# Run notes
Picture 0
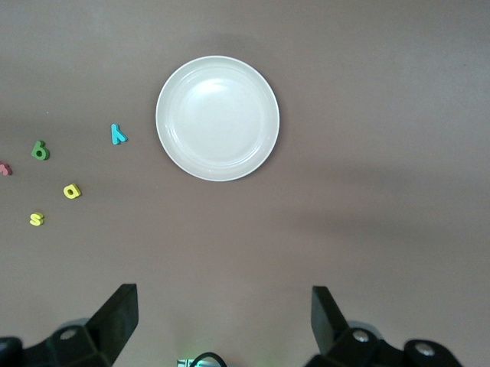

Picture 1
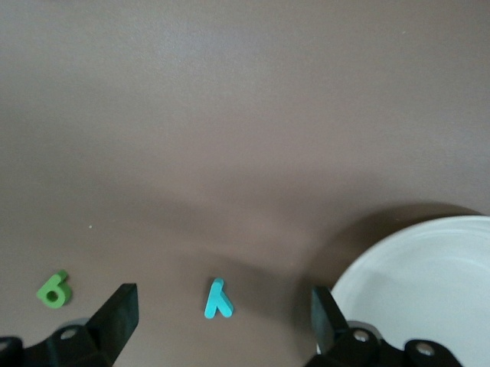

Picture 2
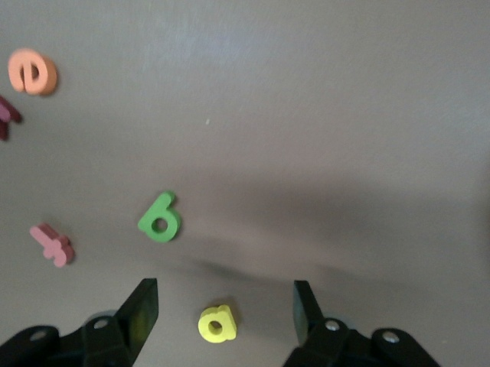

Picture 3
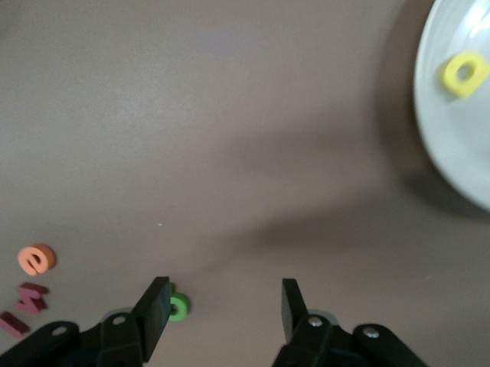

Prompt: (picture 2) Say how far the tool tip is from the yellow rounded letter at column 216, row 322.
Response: It's 6.8 centimeters.

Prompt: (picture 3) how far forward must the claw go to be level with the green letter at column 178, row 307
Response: That'd be 8.7 centimeters.

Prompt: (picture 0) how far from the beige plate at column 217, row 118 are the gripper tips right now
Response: Around 37.3 centimeters, I'd say.

